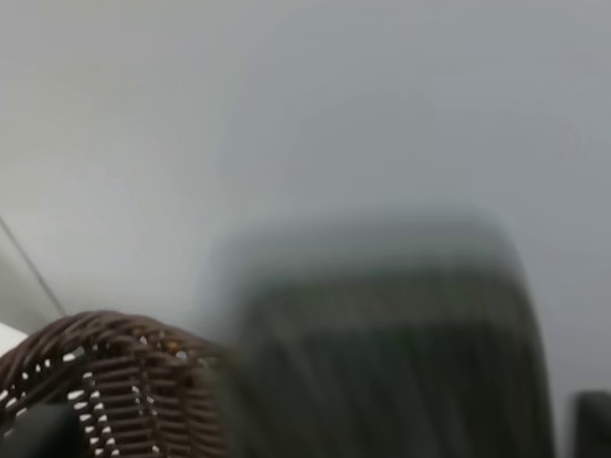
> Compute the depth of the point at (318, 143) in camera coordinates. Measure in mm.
Depth: 325 millimeters.
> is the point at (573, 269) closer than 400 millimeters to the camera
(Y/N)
Y
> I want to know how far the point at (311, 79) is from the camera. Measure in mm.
The camera is 303 millimeters from the point at (311, 79).
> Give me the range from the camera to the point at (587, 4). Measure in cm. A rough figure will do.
23 centimeters.
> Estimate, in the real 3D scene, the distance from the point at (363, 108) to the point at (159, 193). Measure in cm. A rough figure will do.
I get 15 centimeters.
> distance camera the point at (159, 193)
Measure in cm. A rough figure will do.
Somewhere near 41 centimeters.
